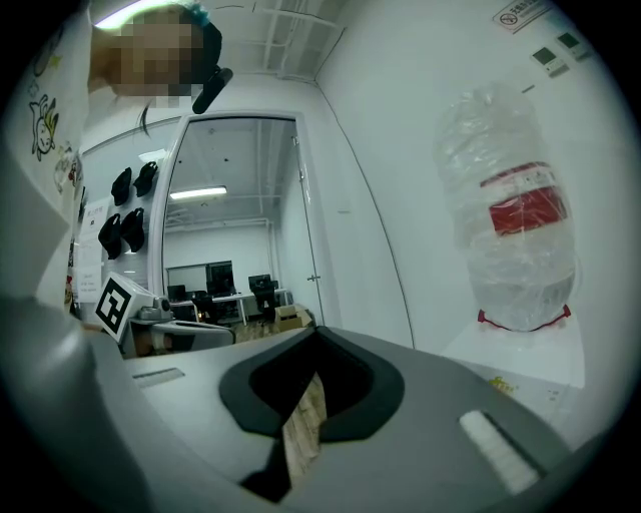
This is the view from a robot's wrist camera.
Operator: Looking at this photo, is point 246,179 or point 445,291 farther from where the picture was taken?
Robot: point 246,179
Operator: From this vantage point, how far off is point 204,264, in centimetres? Digits only.
Robot: 378
Operator: Depth estimate for point 211,241, please. Measure in centimetres. Digits only.
Robot: 395
Operator: point 380,203 further than 40cm from cam
(yes/no)
Robot: Yes.
